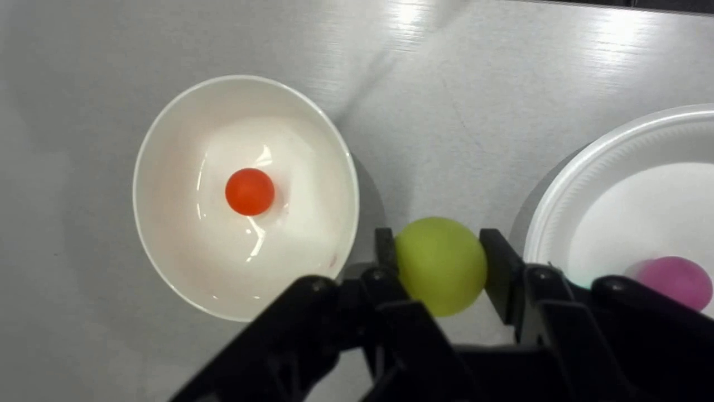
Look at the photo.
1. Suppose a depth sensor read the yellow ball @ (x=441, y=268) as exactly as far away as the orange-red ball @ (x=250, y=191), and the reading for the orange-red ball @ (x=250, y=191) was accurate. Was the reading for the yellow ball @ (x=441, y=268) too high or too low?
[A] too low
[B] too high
[B] too high
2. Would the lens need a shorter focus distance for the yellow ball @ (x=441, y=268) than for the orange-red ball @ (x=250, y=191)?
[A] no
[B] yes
[B] yes
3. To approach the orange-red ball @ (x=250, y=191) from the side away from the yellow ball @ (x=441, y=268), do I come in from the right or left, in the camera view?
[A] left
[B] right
[A] left
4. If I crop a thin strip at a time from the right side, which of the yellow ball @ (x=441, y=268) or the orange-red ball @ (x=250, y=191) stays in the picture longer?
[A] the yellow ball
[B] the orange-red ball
[B] the orange-red ball
